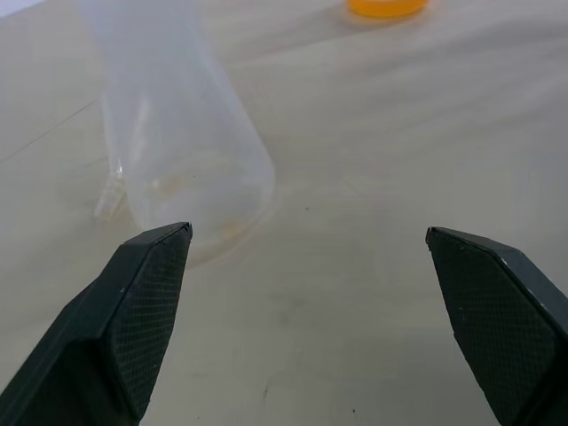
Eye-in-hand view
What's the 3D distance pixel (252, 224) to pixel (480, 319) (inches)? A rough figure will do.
about 5 inches

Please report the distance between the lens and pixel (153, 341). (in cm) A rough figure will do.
about 7 centimeters

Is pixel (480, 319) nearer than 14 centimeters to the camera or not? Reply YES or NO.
YES

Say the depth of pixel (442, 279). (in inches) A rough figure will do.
about 4 inches

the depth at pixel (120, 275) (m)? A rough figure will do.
about 0.07 meters

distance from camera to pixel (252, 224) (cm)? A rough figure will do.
about 19 centimeters

